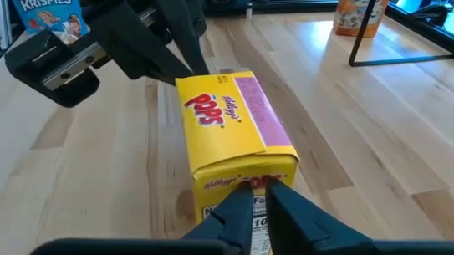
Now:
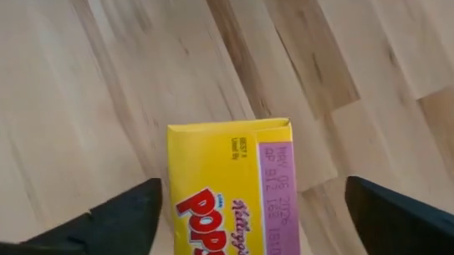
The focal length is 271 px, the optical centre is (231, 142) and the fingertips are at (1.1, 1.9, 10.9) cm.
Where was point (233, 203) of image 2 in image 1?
[223, 97]
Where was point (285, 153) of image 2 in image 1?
[251, 81]
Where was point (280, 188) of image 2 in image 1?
[253, 92]
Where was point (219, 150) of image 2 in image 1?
[212, 80]
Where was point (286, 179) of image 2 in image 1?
[255, 89]
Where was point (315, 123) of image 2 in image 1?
[312, 196]
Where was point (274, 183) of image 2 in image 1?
[248, 90]
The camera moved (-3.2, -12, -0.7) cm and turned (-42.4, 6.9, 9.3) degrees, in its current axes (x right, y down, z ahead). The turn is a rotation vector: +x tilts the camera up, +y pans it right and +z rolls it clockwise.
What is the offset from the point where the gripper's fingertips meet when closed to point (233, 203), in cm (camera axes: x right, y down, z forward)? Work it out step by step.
Match in image 1: (223, 97)
Lens distortion: small
With the camera's turn undone = (223, 97) rotated by (42.4, -6.9, -9.3) degrees = (138, -198)
Shift in y = -198 - 203 = -401 px
Pixels from centre = -198 - 142 = -340 px
Depth = (focal length * move down - pixels from centre * move ahead) / shift = (271 * (-12) - (-340) * (-0.7)) / (-401) = (-3252 - 238) / (-401) = -3490 / (-401) = 8.7 cm
Right of the camera = (x - centre x) * depth / focal length = (233 - 231) * 8.7 / 271 = 0.1 cm
Down from the camera = (y - centre y) * depth / focal length = (203 - 142) * 8.7 / 271 = 2.0 cm
From the fingertips = (right, down, depth) - fingertips = (0.1, 2.0, 8.7) - (1.1, 1.9, 10.9) = (-1.0, 0.1, -2.2) cm
Between the fingers? yes
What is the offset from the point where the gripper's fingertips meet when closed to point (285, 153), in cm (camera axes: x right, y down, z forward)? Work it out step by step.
Match in image 1: (251, 81)
Lens distortion: small
With the camera's turn undone = (251, 81) rotated by (42.4, -6.9, -9.3) degrees = (177, -247)
Shift in y = -247 - 153 = -400 px
Pixels from centre = -247 - 142 = -389 px
Depth = (focal length * move down - pixels from centre * move ahead) / shift = (271 * (-12) - (-389) * (-0.7)) / (-400) = (-3252 - 272.3) / (-400) = -3524.3 / (-400) = 8.8 cm
Right of the camera = (x - centre x) * depth / focal length = (285 - 231) * 8.8 / 271 = 1.8 cm
Down from the camera = (y - centre y) * depth / focal length = (153 - 142) * 8.8 / 271 = 0.4 cm
From the fingertips = (right, down, depth) - fingertips = (1.8, 0.4, 8.8) - (1.1, 1.9, 10.9) = (0.7, -1.5, -2.1) cm
Between the fingers? no
